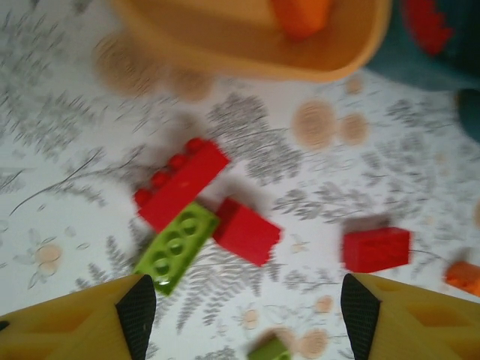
Compared with the jaws, is the long red brick at (182, 182) on the left or the right?

Left, no doubt.

How far does the TCP still need to travel forward to reach the level of the long red brick at (182, 182)?

Estimated 8.8 centimetres.

